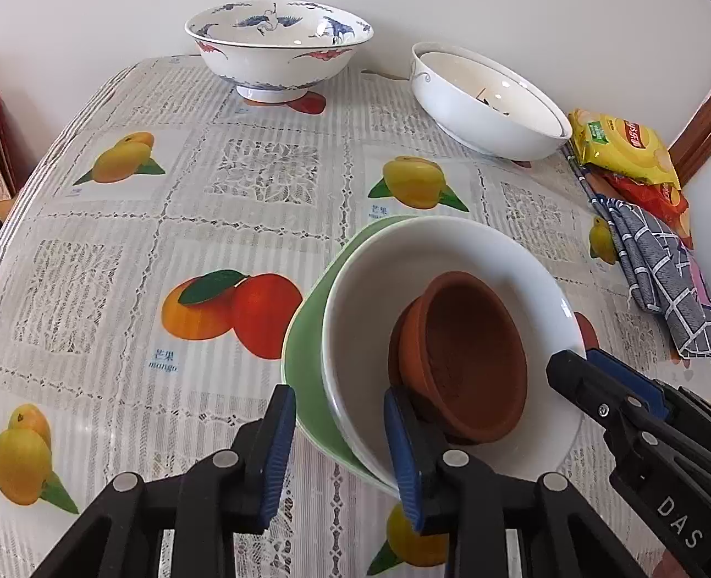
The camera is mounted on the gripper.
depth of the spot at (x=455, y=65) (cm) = 34.7
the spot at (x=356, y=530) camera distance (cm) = 14.0
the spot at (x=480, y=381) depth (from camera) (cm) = 13.4
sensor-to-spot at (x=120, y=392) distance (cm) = 14.4
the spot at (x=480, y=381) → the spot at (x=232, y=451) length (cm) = 10.4
